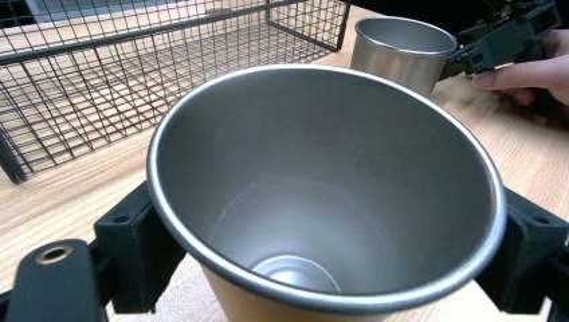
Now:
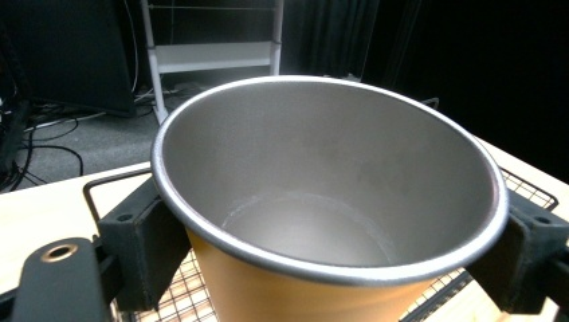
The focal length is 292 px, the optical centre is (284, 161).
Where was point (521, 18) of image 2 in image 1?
out of view
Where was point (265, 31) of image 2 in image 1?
out of view
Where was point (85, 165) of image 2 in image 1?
out of view
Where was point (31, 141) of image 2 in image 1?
out of view
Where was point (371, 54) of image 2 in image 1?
out of view
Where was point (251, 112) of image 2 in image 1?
moved
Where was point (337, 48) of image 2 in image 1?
out of view
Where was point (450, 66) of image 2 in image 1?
out of view
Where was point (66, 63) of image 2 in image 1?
out of view
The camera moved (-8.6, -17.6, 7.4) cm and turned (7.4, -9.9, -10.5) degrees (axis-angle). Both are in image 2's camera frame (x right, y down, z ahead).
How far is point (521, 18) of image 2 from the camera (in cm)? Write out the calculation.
Match in image 1: out of view, so can't triangulate
Estimated depth: about 97.9 cm
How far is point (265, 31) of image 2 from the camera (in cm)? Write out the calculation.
Match in image 1: out of view, so can't triangulate
Estimated depth: about 198.1 cm
